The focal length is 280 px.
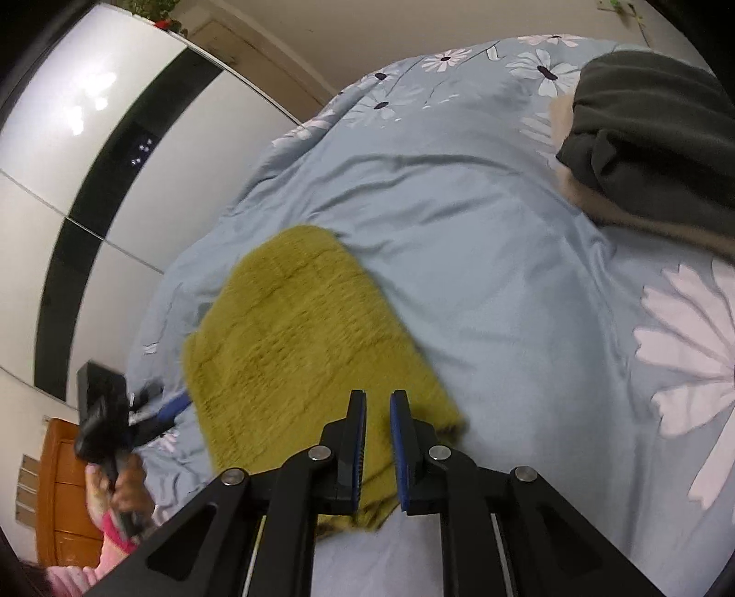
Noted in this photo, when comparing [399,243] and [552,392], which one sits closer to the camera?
[552,392]

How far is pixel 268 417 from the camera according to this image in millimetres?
167

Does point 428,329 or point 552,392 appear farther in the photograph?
point 428,329

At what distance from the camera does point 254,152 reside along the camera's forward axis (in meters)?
1.080

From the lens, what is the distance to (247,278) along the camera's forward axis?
225 mm

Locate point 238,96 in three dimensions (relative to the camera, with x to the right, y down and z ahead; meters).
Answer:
(-0.622, -1.053, 0.901)

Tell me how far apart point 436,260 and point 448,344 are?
0.060m

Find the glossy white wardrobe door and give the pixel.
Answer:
(87,105)

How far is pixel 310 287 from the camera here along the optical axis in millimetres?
199

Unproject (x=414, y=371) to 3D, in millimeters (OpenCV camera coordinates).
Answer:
(23, 27, 143)

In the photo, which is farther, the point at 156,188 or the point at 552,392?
the point at 156,188

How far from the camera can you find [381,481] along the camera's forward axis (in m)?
0.132

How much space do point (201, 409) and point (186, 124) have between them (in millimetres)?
1341

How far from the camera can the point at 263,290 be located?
21.3 centimetres

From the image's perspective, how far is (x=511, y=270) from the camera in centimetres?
14.6

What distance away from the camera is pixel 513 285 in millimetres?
143

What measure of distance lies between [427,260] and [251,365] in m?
0.144

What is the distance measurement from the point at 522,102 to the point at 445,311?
28.6 cm
